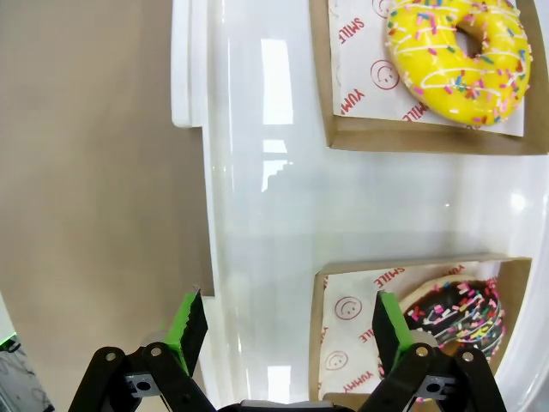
From the viewpoint of this photo, the cardboard box at pixel (403, 263) is 0.18 metres away.
From the yellow donut at pixel (455, 60) to the spot at (424, 123) it is 0.04 metres.
Taking depth into account, the dark sprinkled donut at pixel (459, 313) and the bare white platter at pixel (258, 215) are 0.13 metres apart.
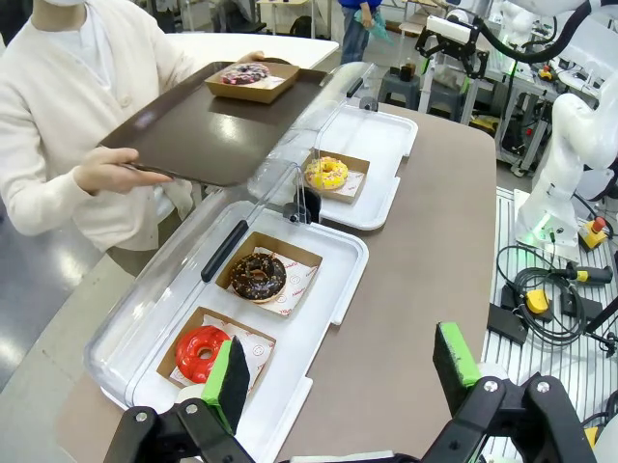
From the viewpoint of this photo, the chocolate donut at pixel (258, 276) is 0.58 metres away.
From the spot at (167, 65) to the chocolate donut at pixel (258, 276) it is 0.50 metres.
Taking depth into account, the red donut at pixel (201, 352) and the spot at (415, 317) are 0.35 metres apart.
